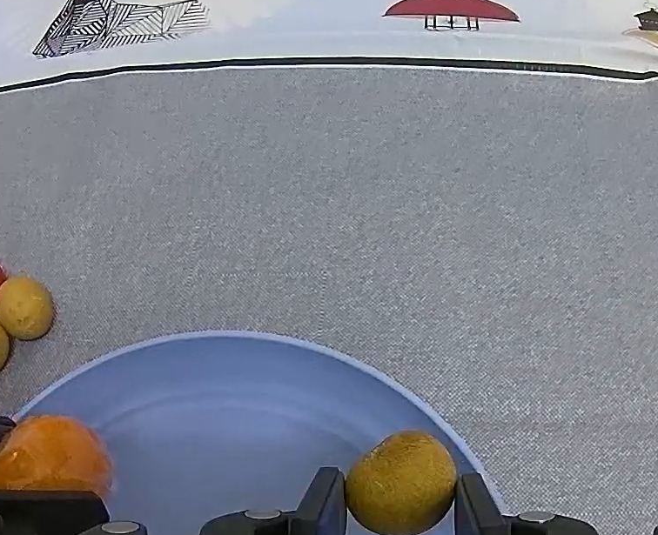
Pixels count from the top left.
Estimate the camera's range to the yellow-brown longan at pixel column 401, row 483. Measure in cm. The depth is 13.1 centimeters.
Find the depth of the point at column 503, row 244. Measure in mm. It's about 271 millimeters away.
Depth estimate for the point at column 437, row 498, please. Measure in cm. That's 13.0 centimeters.
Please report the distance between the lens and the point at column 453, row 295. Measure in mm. The depth is 258 millimeters.
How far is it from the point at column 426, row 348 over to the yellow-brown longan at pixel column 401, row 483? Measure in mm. The distance is about 117 millimeters.
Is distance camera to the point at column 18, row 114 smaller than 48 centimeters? yes
